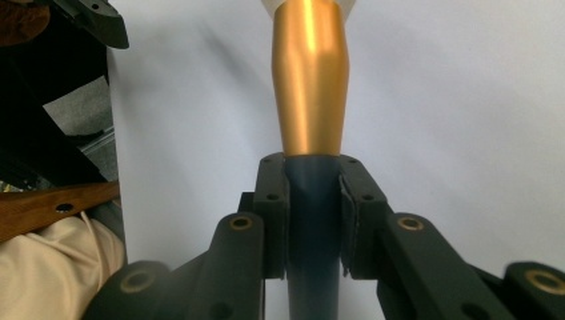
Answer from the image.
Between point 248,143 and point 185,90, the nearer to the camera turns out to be point 248,143.
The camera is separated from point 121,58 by 13 inches.
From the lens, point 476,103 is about 7 inches away.
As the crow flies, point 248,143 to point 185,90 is 4 inches.
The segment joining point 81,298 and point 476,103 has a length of 12 inches.
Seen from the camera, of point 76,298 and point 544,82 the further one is point 76,298.
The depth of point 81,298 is 9 inches.
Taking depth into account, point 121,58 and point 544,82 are 15 inches apart.
